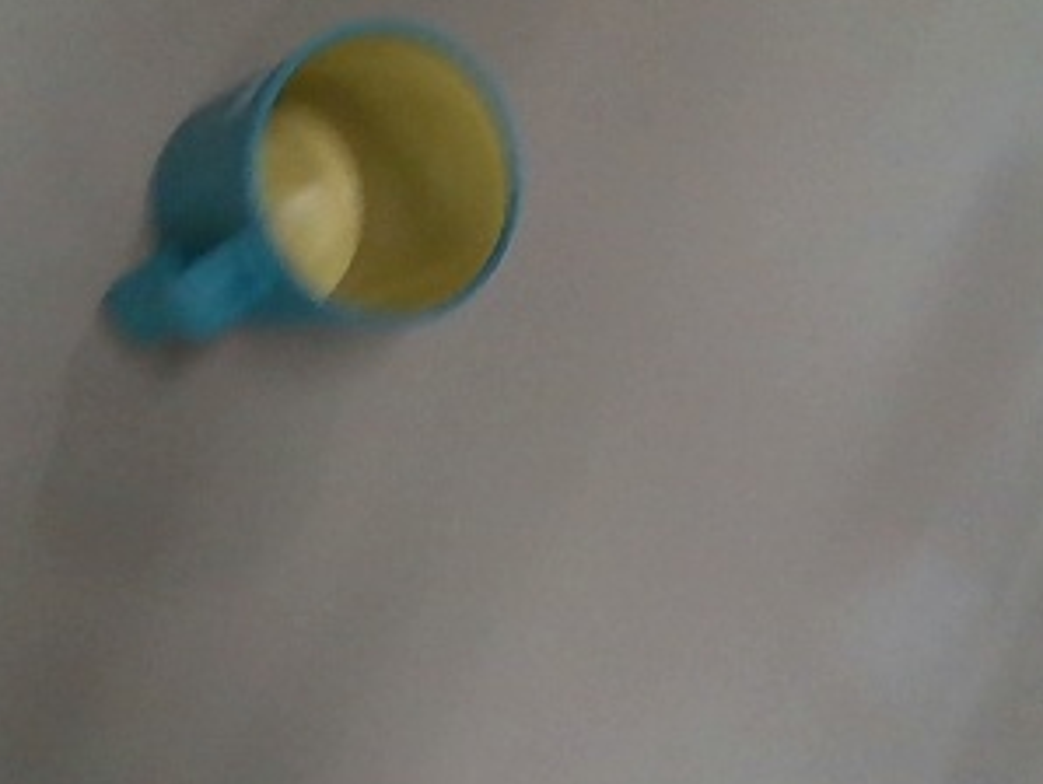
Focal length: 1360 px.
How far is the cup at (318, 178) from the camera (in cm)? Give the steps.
True size ~ 11.3 cm
Opposite edges: (153, 193), (515, 161)
Size in pixels = sqrt((515 - 153)**2 + (193 - 161)**2) = 363 px
Distance = focal length * true size / size in pixels = 1360 * 11.3 / 363 = 42.3 cm
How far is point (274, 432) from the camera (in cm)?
46.1
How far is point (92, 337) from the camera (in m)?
0.428
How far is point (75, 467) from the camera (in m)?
0.428
